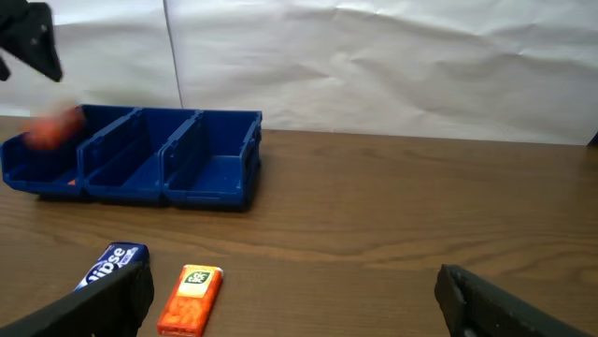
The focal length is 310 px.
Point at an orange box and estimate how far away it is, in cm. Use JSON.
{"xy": [188, 308], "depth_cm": 25.5}
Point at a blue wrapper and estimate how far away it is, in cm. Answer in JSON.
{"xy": [123, 253], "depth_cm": 29.3}
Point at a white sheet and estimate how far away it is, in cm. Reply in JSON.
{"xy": [431, 68], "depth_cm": 53.2}
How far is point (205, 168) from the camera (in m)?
0.474
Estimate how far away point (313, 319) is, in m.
0.265
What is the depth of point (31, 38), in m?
0.300
